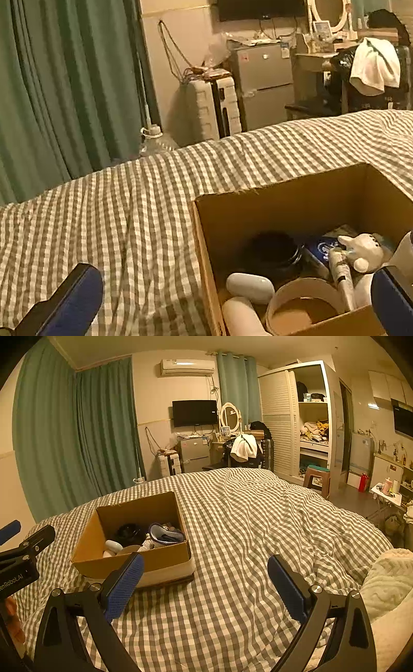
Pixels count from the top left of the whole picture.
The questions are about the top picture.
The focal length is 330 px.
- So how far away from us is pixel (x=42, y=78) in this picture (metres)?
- Close to 2.132 m.
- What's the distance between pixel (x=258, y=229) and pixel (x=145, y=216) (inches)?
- approx 9.3 in
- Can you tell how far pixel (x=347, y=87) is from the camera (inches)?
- Maybe 60.5 in.
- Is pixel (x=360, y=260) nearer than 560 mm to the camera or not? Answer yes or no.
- Yes.
